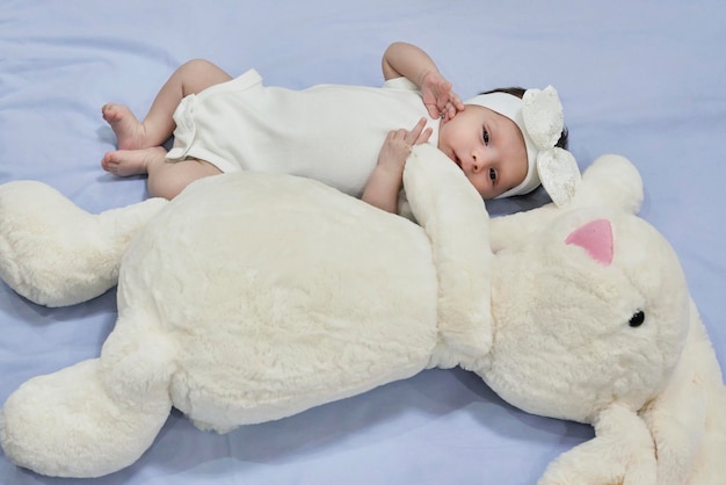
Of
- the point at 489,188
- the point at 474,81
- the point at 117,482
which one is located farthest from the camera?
the point at 474,81

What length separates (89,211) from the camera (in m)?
1.19

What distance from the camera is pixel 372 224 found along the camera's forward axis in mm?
947

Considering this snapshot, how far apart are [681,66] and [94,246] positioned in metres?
1.25

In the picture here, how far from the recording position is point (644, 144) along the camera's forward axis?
1427mm

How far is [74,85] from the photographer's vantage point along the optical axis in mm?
1340

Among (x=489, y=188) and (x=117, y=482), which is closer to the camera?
(x=117, y=482)

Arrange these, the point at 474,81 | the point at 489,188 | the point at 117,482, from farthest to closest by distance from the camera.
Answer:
the point at 474,81 → the point at 489,188 → the point at 117,482

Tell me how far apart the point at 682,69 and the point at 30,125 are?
1.30m

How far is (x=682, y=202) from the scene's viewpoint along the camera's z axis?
1.34 m

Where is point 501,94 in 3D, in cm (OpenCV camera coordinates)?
(25, -27, 132)

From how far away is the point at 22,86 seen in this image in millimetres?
1320

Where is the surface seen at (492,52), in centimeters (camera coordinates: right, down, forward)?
(27, -40, 155)

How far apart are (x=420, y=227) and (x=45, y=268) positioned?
51 centimetres

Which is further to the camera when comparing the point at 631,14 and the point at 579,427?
the point at 631,14

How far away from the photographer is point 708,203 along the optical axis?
53.0 inches

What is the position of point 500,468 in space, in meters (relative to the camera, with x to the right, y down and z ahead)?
(0.19, 0.31, 1.00)

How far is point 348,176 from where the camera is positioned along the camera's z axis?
1.22 metres

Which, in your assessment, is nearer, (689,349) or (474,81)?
(689,349)

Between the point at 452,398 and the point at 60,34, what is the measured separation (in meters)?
1.01

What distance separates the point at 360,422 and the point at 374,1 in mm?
966

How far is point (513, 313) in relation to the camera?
0.93 m

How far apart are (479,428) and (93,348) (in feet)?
1.83
